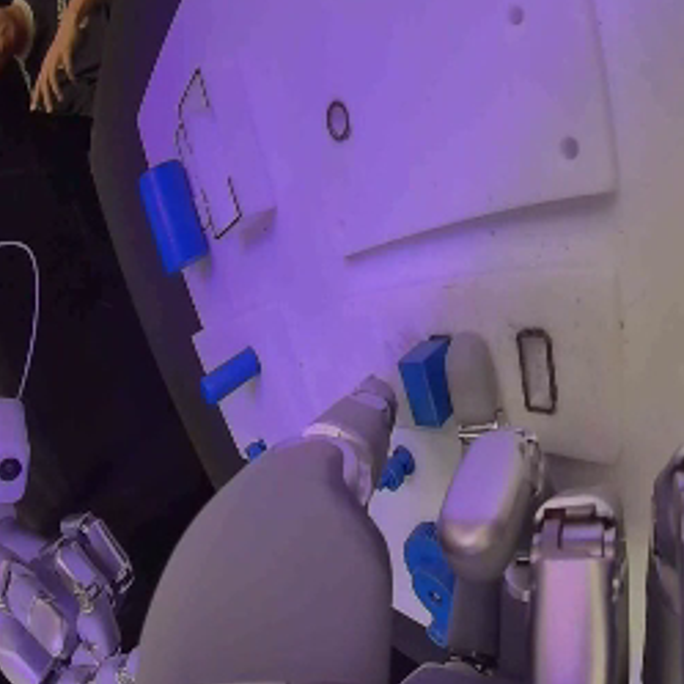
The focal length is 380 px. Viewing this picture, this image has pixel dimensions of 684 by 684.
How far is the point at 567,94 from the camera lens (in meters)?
0.081

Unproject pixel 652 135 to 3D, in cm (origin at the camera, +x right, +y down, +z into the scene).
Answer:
(7.4, -4.9, 7.1)

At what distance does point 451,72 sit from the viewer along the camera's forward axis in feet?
0.333

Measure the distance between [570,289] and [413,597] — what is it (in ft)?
0.703

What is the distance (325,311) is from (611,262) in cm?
12.9

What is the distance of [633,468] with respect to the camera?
97 millimetres

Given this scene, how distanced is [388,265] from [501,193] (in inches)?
2.21

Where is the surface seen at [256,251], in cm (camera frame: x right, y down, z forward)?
(-5.0, -4.3, 22.0)

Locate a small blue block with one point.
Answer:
(427, 380)

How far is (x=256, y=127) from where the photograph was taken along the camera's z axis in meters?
0.187

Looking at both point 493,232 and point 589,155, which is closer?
point 589,155

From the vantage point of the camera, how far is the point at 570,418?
0.105 meters

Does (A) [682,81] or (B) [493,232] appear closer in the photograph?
(A) [682,81]

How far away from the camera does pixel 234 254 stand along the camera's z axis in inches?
9.50

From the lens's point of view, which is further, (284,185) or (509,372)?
(284,185)

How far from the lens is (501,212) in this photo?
11.0 cm

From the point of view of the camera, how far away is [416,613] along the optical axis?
0.244m

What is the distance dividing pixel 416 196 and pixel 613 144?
2.47 inches
